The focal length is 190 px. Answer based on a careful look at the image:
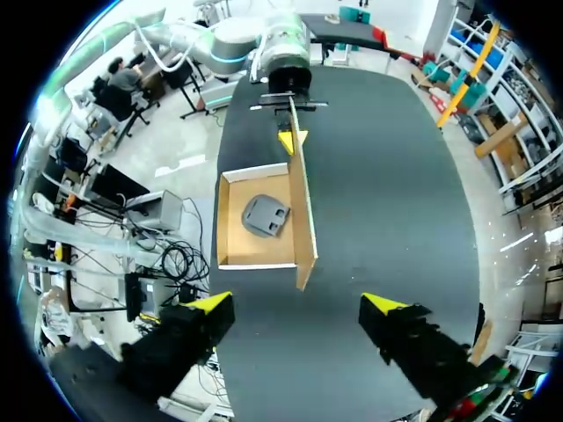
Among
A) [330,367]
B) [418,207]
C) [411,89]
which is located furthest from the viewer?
[411,89]

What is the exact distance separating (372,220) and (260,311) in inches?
11.56

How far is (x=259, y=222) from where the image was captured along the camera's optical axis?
0.35 m

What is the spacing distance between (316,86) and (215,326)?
660 mm

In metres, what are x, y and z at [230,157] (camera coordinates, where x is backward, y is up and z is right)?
(-0.417, 0.168, -0.157)

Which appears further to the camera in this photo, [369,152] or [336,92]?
[336,92]

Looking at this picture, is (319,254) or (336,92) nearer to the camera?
(319,254)

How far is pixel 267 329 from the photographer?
12.56 inches

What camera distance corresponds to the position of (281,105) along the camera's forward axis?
0.877 ft

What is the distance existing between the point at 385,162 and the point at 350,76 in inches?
16.17

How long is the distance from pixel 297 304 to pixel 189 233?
1007 mm

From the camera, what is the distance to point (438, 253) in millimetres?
337

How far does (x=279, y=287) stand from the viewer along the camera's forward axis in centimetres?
33.9

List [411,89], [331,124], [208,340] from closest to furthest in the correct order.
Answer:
[208,340]
[331,124]
[411,89]

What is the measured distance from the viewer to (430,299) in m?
0.31

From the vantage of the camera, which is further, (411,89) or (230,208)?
(411,89)

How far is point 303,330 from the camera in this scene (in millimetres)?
316

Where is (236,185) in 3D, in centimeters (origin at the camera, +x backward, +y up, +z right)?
(-39.2, 9.1, -13.0)

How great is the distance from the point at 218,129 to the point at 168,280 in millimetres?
1303

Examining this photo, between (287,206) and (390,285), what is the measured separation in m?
0.27

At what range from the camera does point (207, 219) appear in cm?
108.0

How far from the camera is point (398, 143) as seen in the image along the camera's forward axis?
41.3 cm

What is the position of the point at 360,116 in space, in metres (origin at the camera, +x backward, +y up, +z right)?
(-0.439, 0.314, 0.189)
